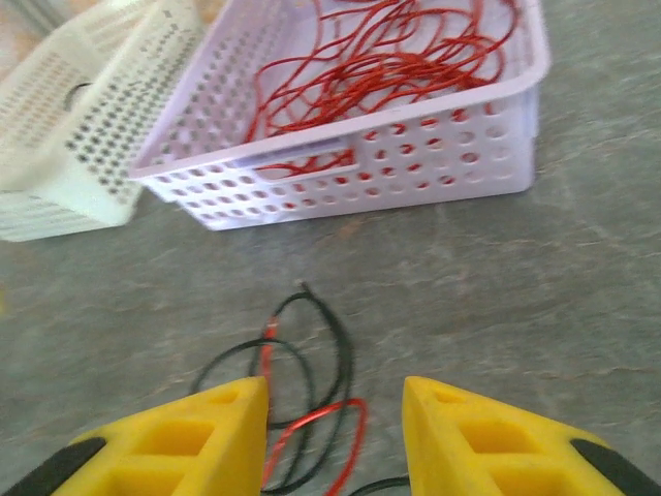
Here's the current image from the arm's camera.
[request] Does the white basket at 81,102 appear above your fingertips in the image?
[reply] Yes.
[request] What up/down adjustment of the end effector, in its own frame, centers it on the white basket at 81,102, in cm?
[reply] Up: 3.4 cm.
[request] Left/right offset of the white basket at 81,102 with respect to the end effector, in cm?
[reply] Left: 20.6 cm.
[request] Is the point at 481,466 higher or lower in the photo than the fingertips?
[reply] Lower.
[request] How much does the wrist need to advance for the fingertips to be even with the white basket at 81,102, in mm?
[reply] 272 mm.
